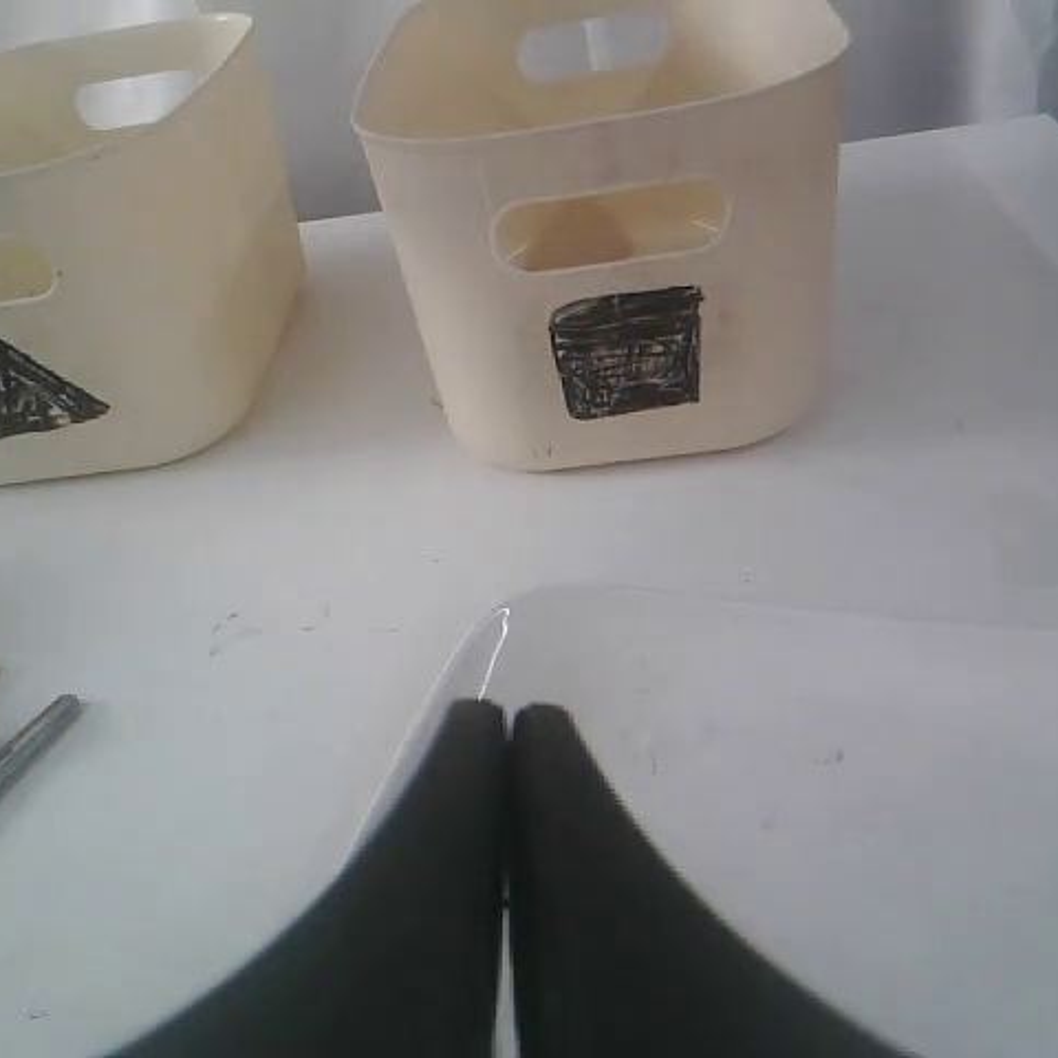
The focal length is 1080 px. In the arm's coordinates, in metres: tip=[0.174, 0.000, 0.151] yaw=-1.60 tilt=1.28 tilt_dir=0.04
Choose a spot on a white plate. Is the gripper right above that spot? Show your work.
White plate: pixel (907, 794)
Where the gripper would land: below the picture
Offset right in the picture ~ 0.081 m
Offset up in the picture ~ 0.118 m
Picture right, in the arm's axes = (cos(yaw), sin(yaw)) = (cos(-1.60), sin(-1.60)) = (-0.029, -1.000)
Picture up, in the arm's axes = (-sin(yaw), cos(yaw)) = (1.000, -0.029)
Move = offset right * picture right + offset up * picture up = 0.081 * (-0.029, -1.000) + 0.118 * (1.000, -0.029) = (0.116, -0.084) m
Goal = tip + move = (0.174, 0.000) + (0.116, -0.084) = (0.290, -0.084) m
Distance to move = sqrt(0.116**2 + (-0.084)**2) = 0.143 m
Lined up (within 0.02 m)? 0.143 >= 0.02, so no
